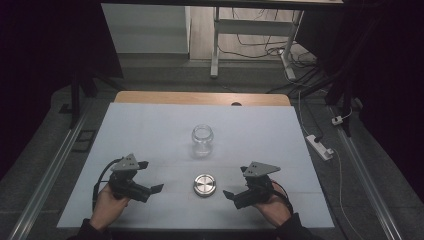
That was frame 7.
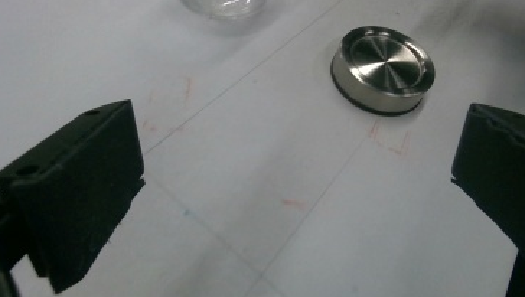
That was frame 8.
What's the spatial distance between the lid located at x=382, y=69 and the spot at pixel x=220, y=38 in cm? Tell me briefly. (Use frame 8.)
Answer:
Looks like 12.2 cm.
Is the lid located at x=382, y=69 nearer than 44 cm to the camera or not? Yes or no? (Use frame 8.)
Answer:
Yes.
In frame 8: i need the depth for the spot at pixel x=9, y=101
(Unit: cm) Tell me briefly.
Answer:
Estimated at 18.8 cm.
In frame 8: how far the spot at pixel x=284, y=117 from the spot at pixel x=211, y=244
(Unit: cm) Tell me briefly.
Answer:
Best guess: 9.2 cm.
